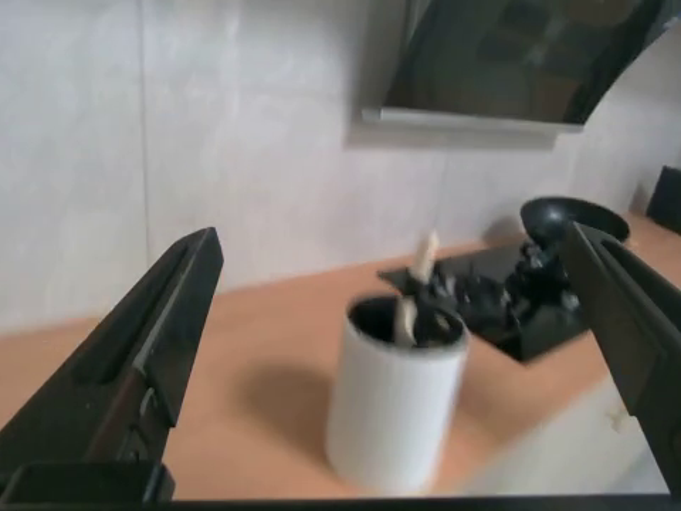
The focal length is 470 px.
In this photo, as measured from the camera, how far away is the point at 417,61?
889 millimetres

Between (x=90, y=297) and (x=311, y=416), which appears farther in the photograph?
(x=90, y=297)

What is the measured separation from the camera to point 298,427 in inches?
24.21

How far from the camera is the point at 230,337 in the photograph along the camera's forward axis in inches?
31.27

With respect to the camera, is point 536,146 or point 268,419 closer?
point 268,419

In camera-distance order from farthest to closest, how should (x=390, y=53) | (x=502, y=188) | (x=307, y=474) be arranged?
(x=502, y=188), (x=390, y=53), (x=307, y=474)

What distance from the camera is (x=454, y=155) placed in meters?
1.262

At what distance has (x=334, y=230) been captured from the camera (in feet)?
3.694

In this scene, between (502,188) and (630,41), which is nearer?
(630,41)

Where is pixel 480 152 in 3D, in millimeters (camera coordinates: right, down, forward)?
(401, -295, 1316)

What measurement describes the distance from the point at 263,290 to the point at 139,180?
0.321 m

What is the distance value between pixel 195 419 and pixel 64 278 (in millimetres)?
389

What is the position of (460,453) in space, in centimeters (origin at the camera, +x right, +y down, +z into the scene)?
(16.3, 27.0, 62.0)

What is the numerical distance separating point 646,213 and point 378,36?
1517 mm

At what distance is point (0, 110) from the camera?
662mm

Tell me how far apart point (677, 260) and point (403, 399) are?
1.404m

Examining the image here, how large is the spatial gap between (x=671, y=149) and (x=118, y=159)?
87.34 inches

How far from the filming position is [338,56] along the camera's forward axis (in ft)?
3.095

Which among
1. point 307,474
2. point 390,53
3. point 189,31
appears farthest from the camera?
point 390,53

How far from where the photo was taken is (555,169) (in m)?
1.568

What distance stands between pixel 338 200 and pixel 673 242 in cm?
133.2

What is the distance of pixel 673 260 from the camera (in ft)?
4.739

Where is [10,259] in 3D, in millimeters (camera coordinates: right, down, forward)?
(-517, 6, 743)
